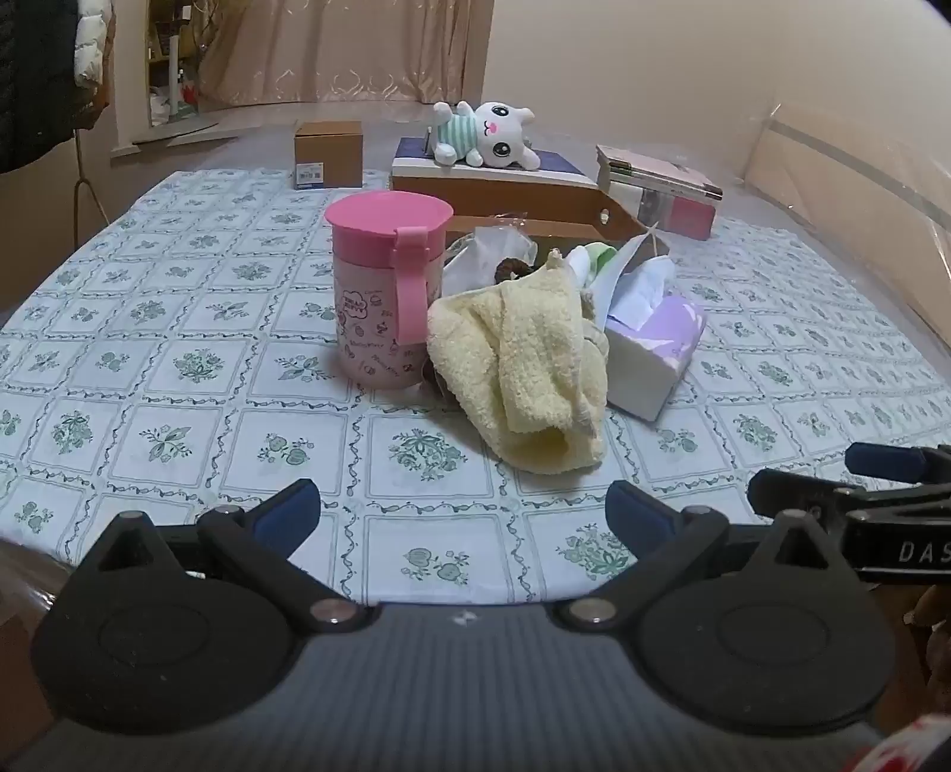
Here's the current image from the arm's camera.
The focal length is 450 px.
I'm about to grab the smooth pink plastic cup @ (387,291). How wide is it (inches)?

3.0

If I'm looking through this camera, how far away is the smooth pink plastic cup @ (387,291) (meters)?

0.293

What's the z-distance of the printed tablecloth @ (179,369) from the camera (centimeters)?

32.8

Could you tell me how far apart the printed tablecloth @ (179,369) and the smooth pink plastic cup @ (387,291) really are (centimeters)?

20.4

